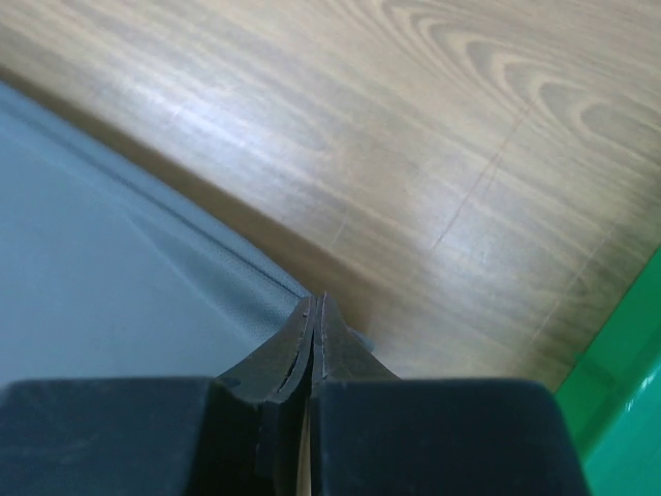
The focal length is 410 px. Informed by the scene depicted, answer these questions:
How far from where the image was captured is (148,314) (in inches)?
9.22

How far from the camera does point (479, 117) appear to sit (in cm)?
20.4

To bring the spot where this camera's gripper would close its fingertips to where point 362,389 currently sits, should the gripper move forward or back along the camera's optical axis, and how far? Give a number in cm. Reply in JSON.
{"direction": "back", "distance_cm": 11.6}

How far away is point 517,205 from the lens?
0.207 m

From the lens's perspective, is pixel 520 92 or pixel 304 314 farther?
pixel 520 92

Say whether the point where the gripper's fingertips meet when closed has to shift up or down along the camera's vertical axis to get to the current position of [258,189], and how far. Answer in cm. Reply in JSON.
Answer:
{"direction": "up", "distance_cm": 5.2}

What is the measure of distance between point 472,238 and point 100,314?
0.215m

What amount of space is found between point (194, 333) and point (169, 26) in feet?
0.552

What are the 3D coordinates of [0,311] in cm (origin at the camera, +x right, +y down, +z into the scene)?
(-20.2, 3.7, 24.6)

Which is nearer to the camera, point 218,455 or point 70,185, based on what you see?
point 218,455

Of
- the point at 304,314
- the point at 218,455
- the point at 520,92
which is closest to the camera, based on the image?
the point at 218,455

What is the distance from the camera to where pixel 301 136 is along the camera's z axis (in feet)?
0.706

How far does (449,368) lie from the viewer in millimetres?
219

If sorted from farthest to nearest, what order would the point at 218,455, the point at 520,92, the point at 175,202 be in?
1. the point at 175,202
2. the point at 520,92
3. the point at 218,455

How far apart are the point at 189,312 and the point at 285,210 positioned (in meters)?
0.080

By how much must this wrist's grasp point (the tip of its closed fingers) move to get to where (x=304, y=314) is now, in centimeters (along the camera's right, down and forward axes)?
(-0.3, 0.0, -2.7)

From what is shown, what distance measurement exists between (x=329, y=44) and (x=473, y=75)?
7.4 cm

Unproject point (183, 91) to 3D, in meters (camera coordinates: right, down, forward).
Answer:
(-0.081, -0.087, 0.220)

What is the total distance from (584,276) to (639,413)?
74 millimetres

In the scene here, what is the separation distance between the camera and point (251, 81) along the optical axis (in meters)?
0.215

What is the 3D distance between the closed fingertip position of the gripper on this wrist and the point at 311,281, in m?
0.074

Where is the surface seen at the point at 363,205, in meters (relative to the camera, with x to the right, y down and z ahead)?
(0.016, -0.024, 0.215)

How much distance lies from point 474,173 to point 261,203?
11.2 cm

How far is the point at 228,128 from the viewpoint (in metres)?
0.219

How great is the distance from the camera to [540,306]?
8.29 inches

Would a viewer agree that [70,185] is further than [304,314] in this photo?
Yes

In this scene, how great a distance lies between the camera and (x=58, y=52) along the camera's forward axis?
226mm
